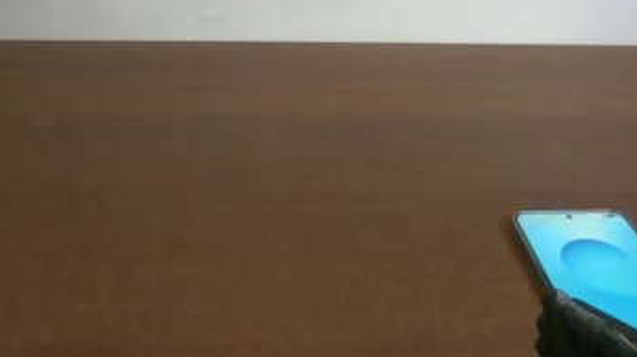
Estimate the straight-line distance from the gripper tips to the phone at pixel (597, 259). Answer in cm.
31.3
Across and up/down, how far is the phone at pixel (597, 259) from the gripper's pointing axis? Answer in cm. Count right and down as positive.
[19.0, 14.9]
